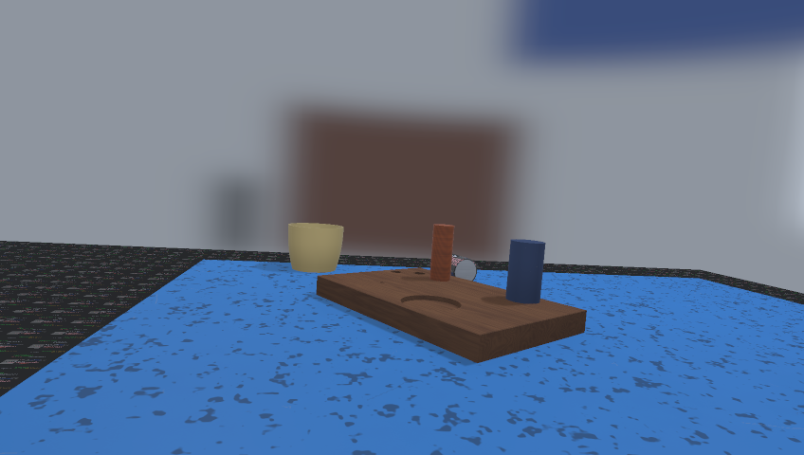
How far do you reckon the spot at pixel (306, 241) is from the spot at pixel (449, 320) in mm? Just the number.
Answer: 285
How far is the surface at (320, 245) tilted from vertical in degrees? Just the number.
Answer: 5
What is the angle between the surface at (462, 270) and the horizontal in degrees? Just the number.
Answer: 90
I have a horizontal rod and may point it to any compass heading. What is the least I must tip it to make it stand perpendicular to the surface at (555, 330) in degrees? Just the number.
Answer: 0
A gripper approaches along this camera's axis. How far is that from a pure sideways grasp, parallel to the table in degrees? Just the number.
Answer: 5
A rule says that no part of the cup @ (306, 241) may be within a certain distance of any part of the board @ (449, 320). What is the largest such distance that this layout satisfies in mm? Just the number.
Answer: 93
